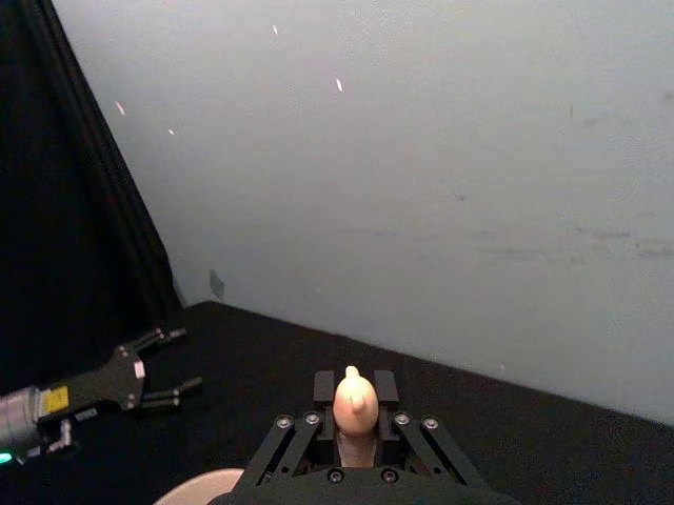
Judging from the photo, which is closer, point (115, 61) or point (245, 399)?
point (245, 399)

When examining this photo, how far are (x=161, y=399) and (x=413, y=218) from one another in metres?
0.326

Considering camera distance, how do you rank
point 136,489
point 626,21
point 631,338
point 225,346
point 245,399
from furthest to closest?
point 225,346 > point 245,399 > point 136,489 > point 631,338 > point 626,21

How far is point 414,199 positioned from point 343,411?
1.162 ft

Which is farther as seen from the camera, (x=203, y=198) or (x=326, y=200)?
(x=203, y=198)

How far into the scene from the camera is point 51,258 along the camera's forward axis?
89.6 centimetres

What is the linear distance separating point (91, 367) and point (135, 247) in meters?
0.305

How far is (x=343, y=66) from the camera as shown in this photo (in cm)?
45.5

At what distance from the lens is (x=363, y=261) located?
56.1cm

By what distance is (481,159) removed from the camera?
0.394 m

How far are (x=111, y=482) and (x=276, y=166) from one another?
445mm

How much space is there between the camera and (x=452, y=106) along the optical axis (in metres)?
0.392

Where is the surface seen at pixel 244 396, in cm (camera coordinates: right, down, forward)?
(-12.4, 19.8, 57.2)

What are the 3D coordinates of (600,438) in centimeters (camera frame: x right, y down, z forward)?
(24.0, 16.7, 37.0)

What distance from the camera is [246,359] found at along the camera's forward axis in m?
0.661

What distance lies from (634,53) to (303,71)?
0.332 m

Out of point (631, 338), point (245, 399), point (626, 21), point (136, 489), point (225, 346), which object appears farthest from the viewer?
point (225, 346)

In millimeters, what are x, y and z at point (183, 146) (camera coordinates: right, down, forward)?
(-276, -194, 755)

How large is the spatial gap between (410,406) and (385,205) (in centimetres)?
23.4

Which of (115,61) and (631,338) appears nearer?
(631,338)

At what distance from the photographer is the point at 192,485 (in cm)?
34.6

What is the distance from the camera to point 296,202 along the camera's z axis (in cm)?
60.5

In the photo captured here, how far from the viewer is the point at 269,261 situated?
2.359ft
